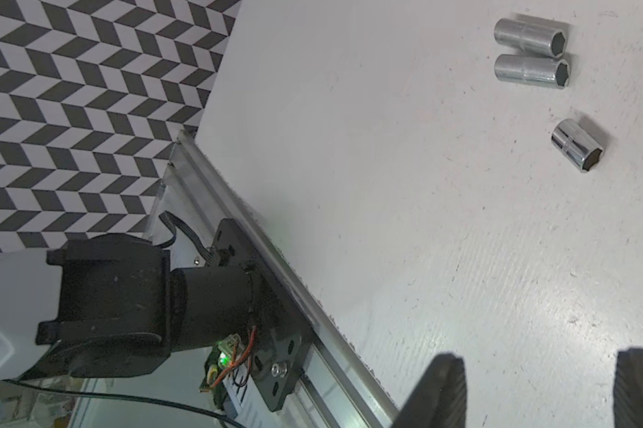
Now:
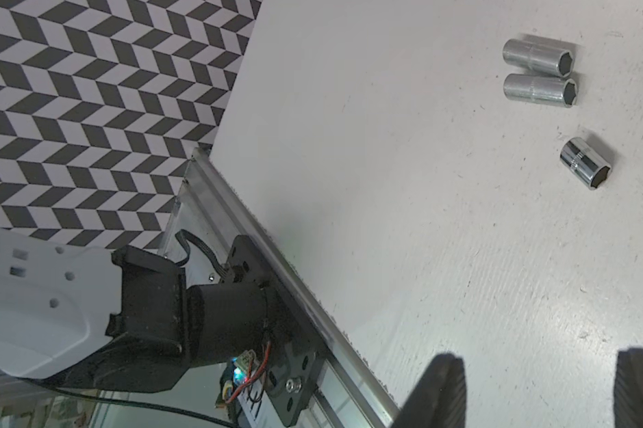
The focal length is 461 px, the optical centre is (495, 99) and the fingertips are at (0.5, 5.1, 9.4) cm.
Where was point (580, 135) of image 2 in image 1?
[572, 117]
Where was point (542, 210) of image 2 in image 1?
[533, 193]
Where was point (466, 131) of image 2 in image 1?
[456, 113]
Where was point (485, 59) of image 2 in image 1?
[476, 40]
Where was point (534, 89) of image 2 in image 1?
[526, 69]
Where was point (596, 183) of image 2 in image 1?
[587, 166]
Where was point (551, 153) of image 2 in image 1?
[542, 136]
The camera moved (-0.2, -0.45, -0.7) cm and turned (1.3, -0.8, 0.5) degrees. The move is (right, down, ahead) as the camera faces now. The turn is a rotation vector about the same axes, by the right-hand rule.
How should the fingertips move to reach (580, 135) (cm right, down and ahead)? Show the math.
Match in image 1: (572, 117)
Lens distortion: small
Without the rotation = (572, 117) rotated by (-1.3, 0.8, -0.5) degrees = (579, 127)
Parallax in y = 127 - 135 = -8 px, too small to triangulate
Estimated depth ≈ 26.1 cm
Right of the camera = (x - centre x) * depth / focal length = (580 - 495) * 26.1 / 461 = 4.8 cm
Down from the camera = (y - centre y) * depth / focal length = (135 - 99) * 26.1 / 461 = 2.0 cm
Offset = (right, down, depth) - fingertips = (4.8, 2.0, 26.1) - (0.5, 5.1, 9.4) = (4.3, -3.1, 16.7) cm
Between the fingers? no
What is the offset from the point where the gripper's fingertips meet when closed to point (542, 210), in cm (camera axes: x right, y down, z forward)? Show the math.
Match in image 1: (533, 193)
Lens distortion: small
Without the rotation = (533, 193) rotated by (-1.3, 0.8, -0.5) degrees = (541, 204)
Parallax in y = 204 - 210 = -6 px, too small to triangulate
Estimated depth ≈ 26.8 cm
Right of the camera ≈ 2.7 cm
Down from the camera ≈ 6.0 cm
Offset = (right, down, depth) - fingertips = (2.7, 6.0, 26.8) - (0.5, 5.1, 9.4) = (2.2, 0.9, 17.4) cm
Between the fingers? no
